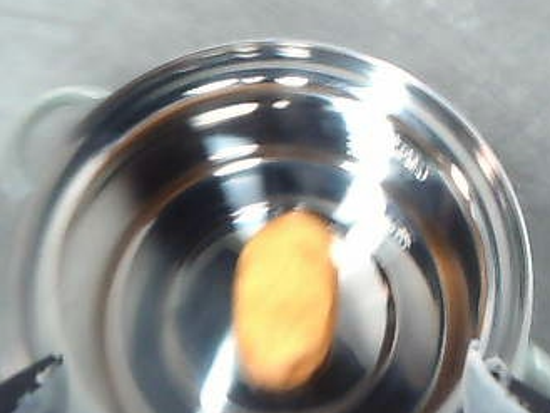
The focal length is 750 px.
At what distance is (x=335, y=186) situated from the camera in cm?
40.5

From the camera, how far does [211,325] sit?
16.76 inches

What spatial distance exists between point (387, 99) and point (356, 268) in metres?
0.12

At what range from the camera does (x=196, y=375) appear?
412 millimetres

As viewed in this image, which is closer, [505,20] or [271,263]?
[271,263]

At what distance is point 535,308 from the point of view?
1.479 ft

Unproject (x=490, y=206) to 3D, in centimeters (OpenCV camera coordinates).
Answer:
(9.6, 0.0, 33.7)

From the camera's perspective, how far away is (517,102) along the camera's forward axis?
0.50 meters

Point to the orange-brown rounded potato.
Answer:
(286,300)

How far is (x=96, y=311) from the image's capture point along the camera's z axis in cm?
39.1

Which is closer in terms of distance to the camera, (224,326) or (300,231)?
(300,231)

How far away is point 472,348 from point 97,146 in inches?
7.85

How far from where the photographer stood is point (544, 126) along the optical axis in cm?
49.5

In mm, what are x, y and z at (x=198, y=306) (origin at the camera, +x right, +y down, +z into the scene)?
(-44, 58, 431)

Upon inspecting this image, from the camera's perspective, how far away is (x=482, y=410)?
0.12 meters

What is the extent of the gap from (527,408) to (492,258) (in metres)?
0.23

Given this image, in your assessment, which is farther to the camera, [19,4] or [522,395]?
[19,4]

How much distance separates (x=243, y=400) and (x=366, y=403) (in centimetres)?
6.7
